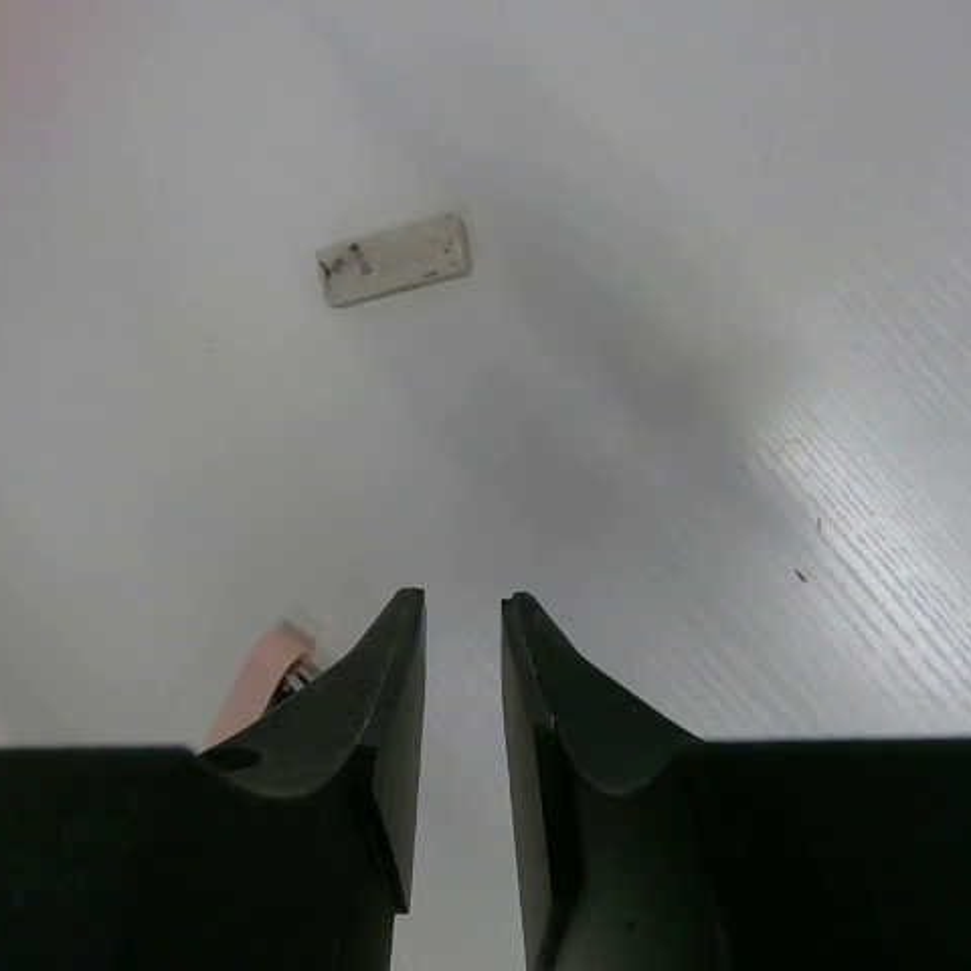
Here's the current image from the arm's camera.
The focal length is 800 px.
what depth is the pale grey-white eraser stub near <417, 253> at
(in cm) 27.4 centimeters.
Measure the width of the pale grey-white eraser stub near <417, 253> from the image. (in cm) Around 2.1 centimeters, I'd say.
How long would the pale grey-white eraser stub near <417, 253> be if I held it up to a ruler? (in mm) About 55 millimeters.
